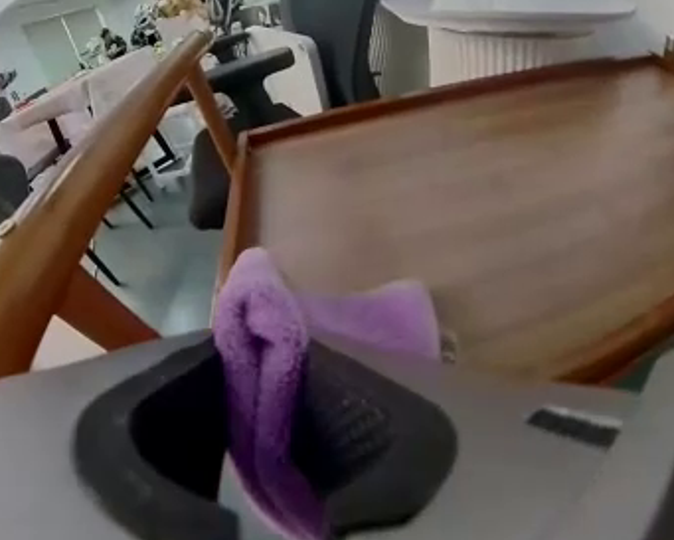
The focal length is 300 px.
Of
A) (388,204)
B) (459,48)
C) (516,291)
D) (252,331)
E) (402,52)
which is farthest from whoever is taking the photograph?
(402,52)

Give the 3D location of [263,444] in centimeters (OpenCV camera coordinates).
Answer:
(-2.2, 6.1, 10.0)

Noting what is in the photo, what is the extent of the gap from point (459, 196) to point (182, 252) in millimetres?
1084

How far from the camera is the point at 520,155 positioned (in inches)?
9.13

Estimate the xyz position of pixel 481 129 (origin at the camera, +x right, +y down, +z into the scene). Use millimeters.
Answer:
(139, -119, 253)

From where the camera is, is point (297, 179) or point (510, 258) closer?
point (510, 258)

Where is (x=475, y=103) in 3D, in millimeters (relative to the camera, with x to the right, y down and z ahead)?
(150, -157, 271)

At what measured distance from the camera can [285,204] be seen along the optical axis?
0.791 feet

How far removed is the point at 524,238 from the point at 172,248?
1.173m

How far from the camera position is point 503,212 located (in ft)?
0.689

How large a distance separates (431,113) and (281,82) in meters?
0.660

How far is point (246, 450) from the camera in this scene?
0.332ft

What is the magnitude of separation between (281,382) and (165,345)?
39mm

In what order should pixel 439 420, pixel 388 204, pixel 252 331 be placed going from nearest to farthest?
pixel 439 420 < pixel 252 331 < pixel 388 204

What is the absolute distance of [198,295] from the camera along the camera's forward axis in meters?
0.945

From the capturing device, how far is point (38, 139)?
0.840 m

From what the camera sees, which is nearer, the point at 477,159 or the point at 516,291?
the point at 516,291

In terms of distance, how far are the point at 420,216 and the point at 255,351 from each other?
16.3 cm

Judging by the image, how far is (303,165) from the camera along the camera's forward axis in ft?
0.855

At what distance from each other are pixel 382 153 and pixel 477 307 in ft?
0.491

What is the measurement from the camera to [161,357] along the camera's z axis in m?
0.081

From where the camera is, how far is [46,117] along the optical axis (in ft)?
2.328

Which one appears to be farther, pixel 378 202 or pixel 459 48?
pixel 459 48
